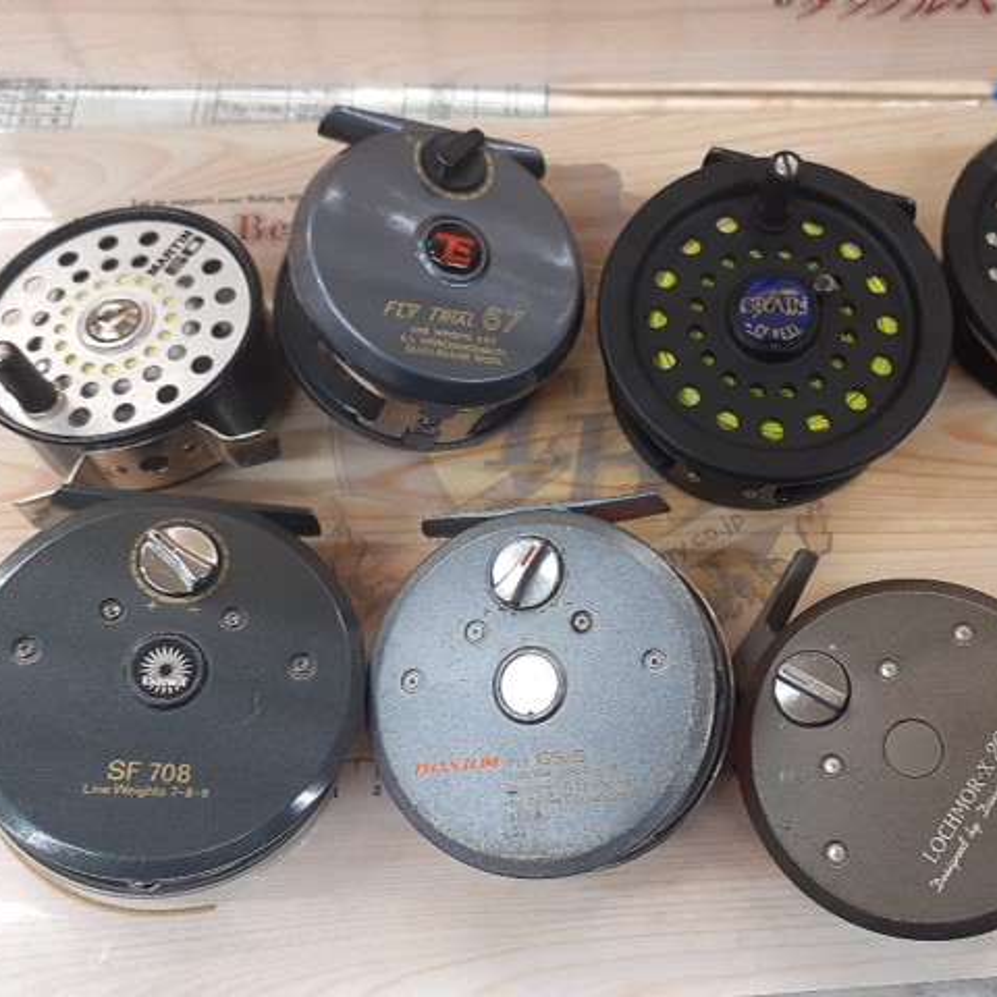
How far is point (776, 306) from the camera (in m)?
0.241
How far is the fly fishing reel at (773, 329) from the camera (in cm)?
26.8
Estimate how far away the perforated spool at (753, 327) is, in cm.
26.8
